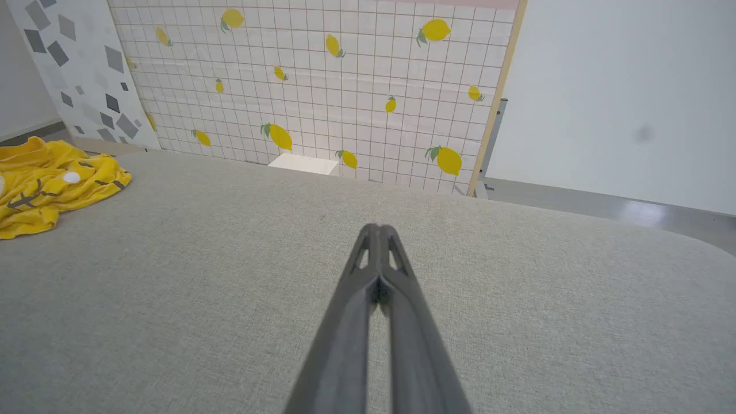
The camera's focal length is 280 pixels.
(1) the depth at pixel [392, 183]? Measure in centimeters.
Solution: Maybe 99.8 centimeters.
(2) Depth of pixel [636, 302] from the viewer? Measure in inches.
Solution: It's roughly 10.8 inches from the lens.
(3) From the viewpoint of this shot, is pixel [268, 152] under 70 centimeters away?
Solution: no
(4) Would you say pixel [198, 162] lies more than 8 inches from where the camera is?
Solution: yes
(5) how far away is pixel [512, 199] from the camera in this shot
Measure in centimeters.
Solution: Depth: 111.7 centimeters.
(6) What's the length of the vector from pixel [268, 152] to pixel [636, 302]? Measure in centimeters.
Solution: approx 106.3 centimeters
